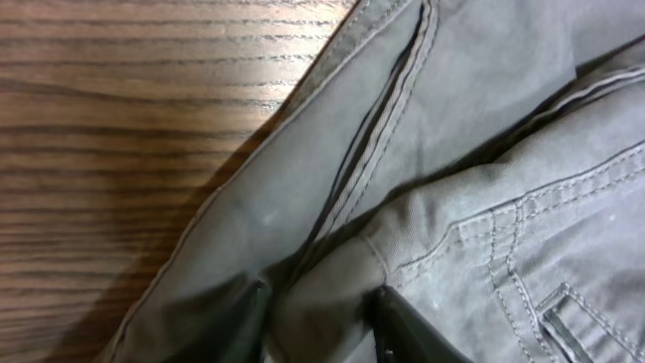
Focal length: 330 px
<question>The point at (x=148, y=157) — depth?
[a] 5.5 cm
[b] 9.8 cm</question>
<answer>[b]</answer>
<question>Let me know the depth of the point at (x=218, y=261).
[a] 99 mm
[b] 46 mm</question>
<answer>[a]</answer>
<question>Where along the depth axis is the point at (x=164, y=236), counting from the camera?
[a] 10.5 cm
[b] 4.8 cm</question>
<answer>[a]</answer>
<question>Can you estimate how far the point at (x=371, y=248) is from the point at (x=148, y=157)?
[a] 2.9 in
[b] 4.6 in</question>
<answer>[a]</answer>
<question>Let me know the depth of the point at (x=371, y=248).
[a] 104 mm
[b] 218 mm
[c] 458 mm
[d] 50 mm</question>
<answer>[a]</answer>
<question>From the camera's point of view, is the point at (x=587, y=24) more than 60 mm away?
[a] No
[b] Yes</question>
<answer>[b]</answer>
